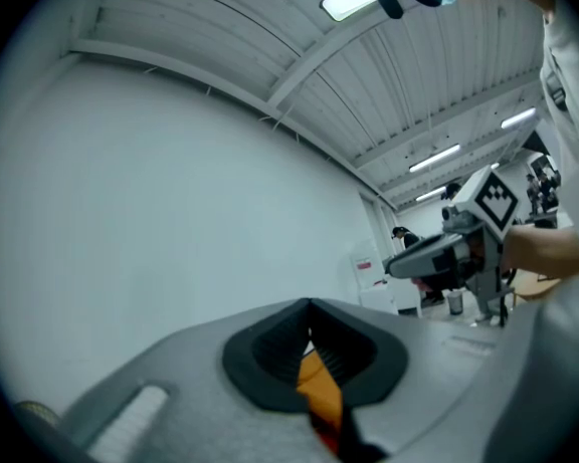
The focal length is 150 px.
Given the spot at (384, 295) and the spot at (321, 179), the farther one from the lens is the spot at (321, 179).
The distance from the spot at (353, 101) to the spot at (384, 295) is 9 ft.
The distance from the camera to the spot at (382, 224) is 13 ft.
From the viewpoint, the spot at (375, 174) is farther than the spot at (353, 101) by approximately 6 ft.
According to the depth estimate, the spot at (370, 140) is 8 ft from the camera.
